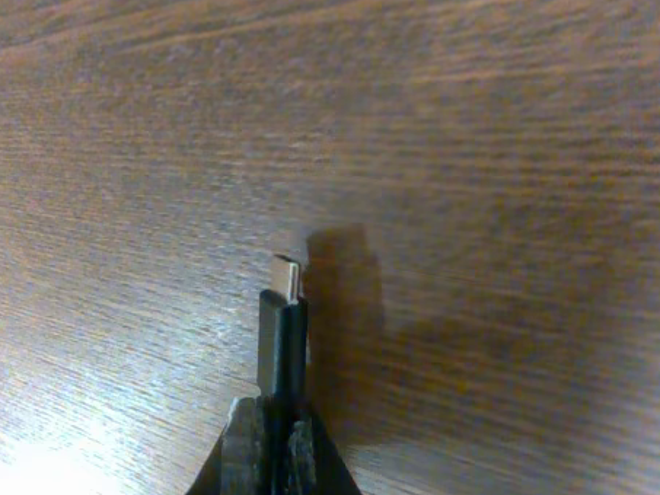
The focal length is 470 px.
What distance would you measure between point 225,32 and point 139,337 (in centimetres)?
8.0

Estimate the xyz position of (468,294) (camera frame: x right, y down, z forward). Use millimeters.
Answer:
(22, 8, 78)

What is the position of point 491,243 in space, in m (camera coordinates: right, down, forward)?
(0.024, -0.001, 0.075)

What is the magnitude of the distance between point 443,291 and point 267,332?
33 mm

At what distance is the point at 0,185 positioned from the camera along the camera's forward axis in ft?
0.47

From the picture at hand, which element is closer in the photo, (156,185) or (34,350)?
(156,185)

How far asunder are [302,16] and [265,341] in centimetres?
5.9

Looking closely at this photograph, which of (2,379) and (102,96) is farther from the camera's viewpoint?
(2,379)

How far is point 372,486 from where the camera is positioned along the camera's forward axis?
0.10 m

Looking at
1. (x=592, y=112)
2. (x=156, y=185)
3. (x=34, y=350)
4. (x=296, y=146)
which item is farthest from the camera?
(x=34, y=350)

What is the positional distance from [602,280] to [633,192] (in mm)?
12

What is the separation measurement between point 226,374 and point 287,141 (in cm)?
5.7

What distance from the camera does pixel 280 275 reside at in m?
0.09

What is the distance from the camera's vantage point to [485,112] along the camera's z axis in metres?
0.07

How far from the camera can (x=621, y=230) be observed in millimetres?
66

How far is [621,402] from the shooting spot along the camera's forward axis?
0.07 meters

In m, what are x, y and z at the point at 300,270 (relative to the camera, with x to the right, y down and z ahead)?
(-0.006, 0.004, 0.089)

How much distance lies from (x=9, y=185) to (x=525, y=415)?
0.15 m

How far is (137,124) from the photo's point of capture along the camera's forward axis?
106 millimetres

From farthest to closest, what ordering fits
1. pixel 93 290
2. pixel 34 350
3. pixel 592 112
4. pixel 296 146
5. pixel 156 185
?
pixel 34 350
pixel 93 290
pixel 156 185
pixel 296 146
pixel 592 112

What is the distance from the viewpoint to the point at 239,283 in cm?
10.1

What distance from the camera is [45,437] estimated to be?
0.543ft
